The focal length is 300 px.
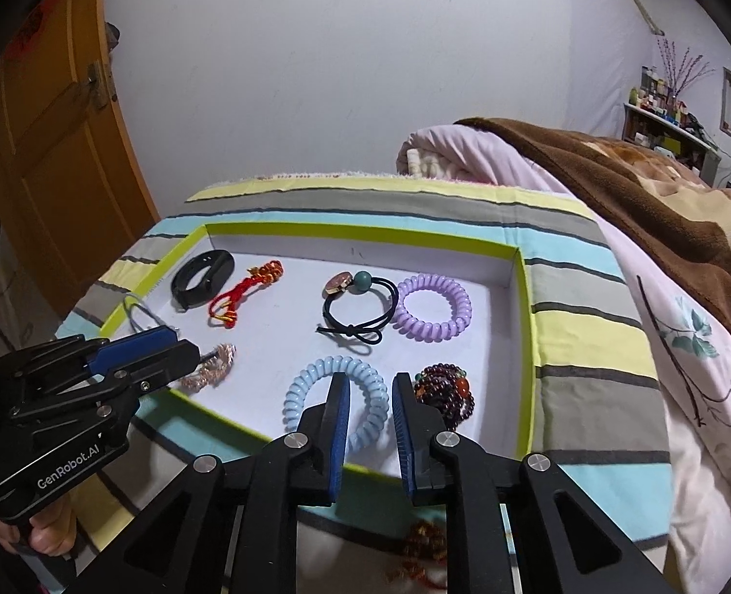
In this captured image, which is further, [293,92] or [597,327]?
[293,92]

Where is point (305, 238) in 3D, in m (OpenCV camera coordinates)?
(-0.048, -0.047, 0.233)

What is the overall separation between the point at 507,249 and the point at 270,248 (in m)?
0.189

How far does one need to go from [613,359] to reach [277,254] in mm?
268

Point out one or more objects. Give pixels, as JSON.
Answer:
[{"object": "blue coil tie", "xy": [376, 398]}]

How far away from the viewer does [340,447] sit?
8.3 cm

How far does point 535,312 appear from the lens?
0.175 meters

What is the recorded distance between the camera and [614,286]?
7.15 inches

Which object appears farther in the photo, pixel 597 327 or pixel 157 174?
pixel 157 174

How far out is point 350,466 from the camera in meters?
0.095

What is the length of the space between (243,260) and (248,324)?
0.084 metres

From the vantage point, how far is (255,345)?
0.595 feet

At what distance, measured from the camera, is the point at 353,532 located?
0.331 ft

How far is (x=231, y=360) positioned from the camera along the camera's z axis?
6.76 inches

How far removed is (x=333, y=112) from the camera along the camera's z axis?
3.466 ft

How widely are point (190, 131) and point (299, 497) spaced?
136.3cm

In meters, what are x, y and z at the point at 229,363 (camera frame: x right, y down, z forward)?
(-0.085, 0.040, 0.168)

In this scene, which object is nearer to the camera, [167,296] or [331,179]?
[167,296]
